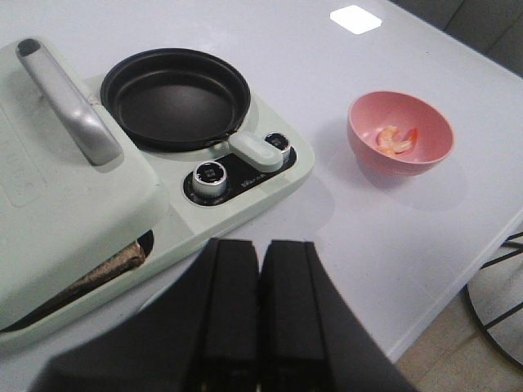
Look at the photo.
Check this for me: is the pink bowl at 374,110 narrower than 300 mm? Yes
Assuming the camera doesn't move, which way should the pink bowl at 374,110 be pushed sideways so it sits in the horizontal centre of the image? left
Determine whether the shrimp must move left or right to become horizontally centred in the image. left
